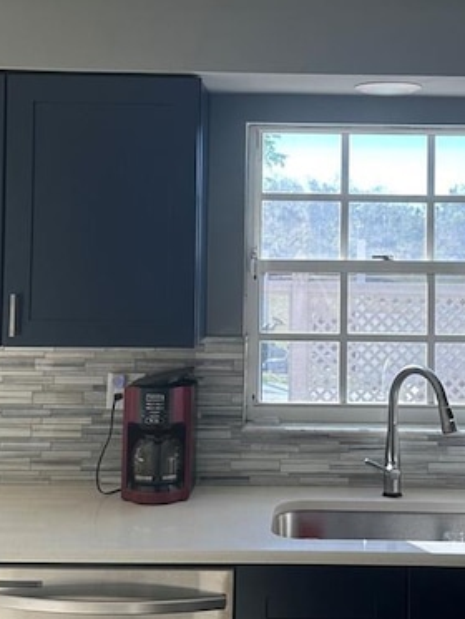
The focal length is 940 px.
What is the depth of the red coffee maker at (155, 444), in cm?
272.7
